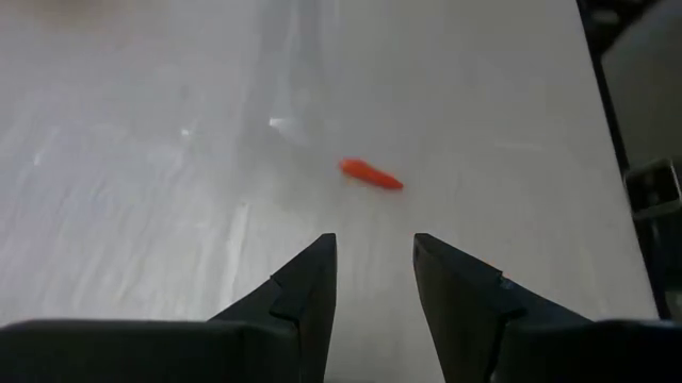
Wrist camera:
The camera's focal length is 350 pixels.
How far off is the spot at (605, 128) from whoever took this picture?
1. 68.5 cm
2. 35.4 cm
2

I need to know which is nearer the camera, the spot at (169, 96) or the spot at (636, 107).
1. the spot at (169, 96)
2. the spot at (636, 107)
1

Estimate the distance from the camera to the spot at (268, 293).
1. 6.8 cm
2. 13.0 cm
1

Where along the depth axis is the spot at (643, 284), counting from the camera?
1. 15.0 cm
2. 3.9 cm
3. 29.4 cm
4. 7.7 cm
3

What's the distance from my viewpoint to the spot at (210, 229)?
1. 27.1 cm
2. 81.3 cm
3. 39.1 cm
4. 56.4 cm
1

